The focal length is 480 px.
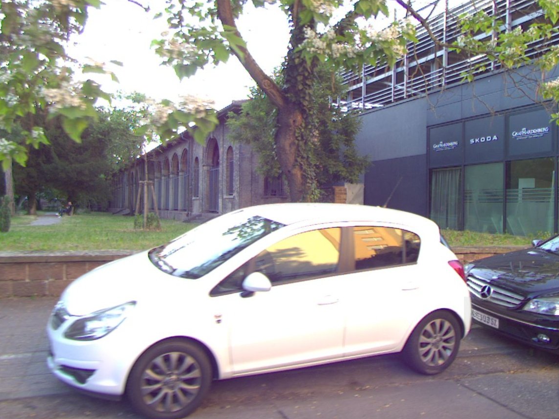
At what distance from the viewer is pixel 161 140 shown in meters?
4.09

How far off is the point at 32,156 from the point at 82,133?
472 centimetres

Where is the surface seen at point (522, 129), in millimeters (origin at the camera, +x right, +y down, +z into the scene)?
(7471, -2373, 15132)

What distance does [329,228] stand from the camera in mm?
4229

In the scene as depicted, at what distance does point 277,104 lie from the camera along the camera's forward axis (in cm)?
957

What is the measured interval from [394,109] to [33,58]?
1842 cm

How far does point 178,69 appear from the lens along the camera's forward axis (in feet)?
14.1

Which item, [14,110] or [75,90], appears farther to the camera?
[14,110]

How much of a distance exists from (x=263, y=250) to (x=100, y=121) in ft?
133

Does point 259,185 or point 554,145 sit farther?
point 259,185

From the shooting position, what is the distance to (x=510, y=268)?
548 centimetres

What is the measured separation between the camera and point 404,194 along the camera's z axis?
2017 centimetres

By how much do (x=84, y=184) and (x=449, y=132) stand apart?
35339mm

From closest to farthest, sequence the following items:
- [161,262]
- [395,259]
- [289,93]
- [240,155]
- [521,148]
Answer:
[161,262] → [395,259] → [289,93] → [521,148] → [240,155]

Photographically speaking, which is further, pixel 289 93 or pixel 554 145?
pixel 554 145

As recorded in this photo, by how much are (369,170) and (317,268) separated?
18465 millimetres

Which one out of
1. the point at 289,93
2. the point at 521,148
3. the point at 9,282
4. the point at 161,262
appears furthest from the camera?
the point at 521,148

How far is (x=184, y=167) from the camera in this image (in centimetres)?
3398

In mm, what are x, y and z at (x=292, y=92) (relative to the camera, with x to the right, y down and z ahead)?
(246, -2205, 9419)

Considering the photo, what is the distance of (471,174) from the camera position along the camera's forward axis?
70.0 feet

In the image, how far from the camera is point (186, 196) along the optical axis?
1219 inches

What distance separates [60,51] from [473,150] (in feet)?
52.1

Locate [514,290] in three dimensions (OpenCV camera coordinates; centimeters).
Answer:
(248, 82, 522)
